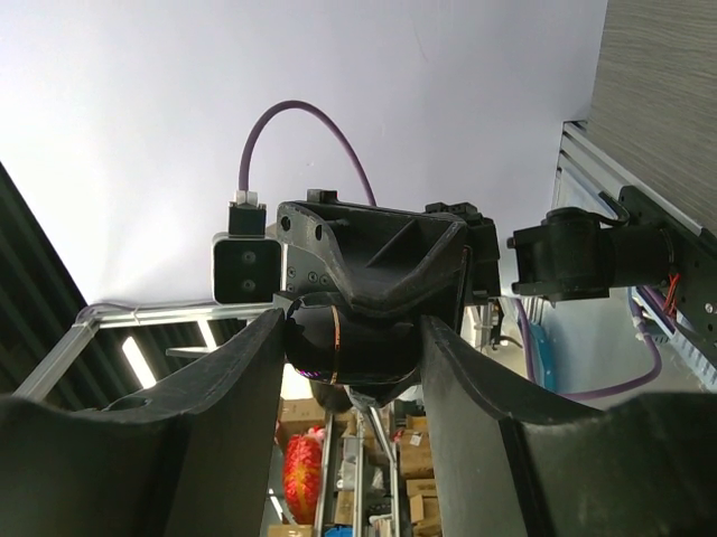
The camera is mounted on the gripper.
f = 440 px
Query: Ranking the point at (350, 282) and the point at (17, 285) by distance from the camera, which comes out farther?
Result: The point at (17, 285), it's more distant.
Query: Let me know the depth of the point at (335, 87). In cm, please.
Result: Estimated at 64cm.
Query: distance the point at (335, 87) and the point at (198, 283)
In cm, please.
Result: Around 45cm, point to point.
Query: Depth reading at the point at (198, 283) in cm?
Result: I'd say 84cm.
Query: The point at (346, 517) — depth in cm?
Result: Depth: 341cm.
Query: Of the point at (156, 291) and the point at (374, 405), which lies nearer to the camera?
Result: The closer one is the point at (374, 405).
